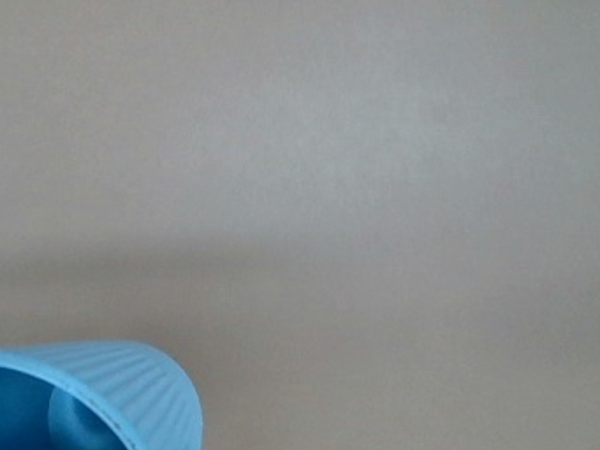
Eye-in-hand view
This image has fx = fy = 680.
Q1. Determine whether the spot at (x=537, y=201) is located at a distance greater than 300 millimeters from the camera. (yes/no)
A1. Yes.

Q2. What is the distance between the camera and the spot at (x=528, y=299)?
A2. 562 millimeters.

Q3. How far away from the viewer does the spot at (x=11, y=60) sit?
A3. 515 millimeters.

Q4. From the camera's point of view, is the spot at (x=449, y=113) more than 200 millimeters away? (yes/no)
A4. Yes.

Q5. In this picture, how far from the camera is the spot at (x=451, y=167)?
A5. 551 millimeters.

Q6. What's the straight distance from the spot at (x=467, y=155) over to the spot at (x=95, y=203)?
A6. 294 millimeters.

